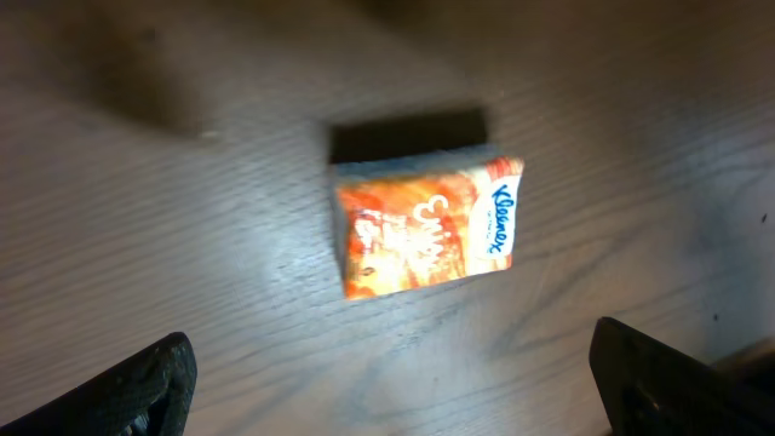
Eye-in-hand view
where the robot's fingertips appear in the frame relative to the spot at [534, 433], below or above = above
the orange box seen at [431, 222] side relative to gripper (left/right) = right
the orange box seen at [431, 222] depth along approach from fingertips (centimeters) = 6
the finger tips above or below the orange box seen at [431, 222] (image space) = below
